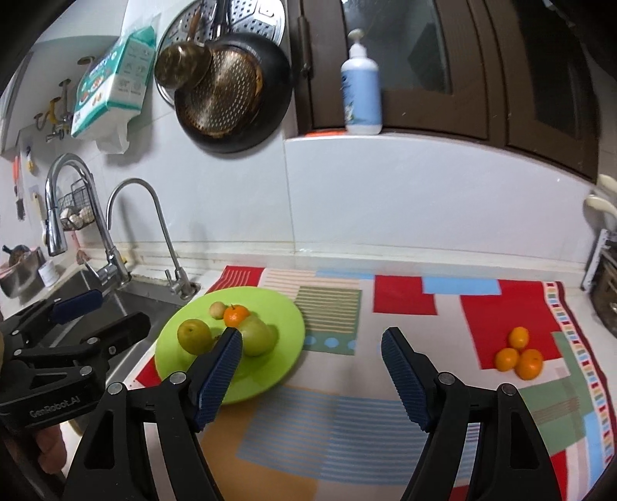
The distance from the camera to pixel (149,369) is 25cm.
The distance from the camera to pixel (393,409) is 21cm.
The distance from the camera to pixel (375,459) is 16cm.
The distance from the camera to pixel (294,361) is 26cm.
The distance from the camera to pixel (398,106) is 33cm.
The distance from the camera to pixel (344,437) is 19cm.
